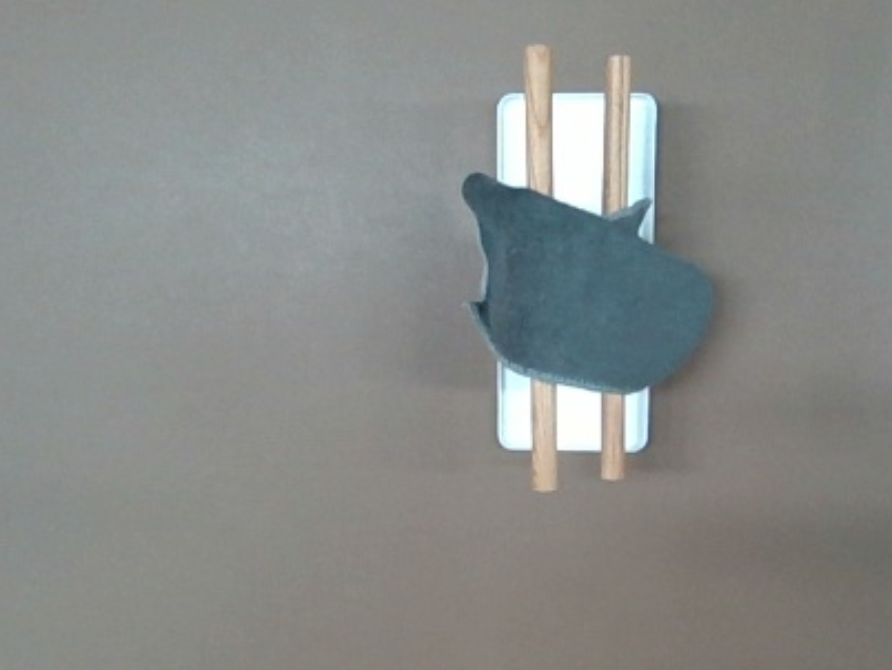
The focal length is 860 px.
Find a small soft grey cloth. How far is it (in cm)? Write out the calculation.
Location: (589, 309)
Endpoints: (565, 382), (592, 216)
Apparent span = √((592 - 565)² + (382 - 216)²) = 168 px
Real span ≈ 9.3 cm
Depth = focal length × real span / apparent span = 860 × 9.3 / 168 = 47.6 cm
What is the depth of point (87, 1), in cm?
57.7
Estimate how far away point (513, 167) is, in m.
0.569
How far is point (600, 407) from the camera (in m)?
0.564
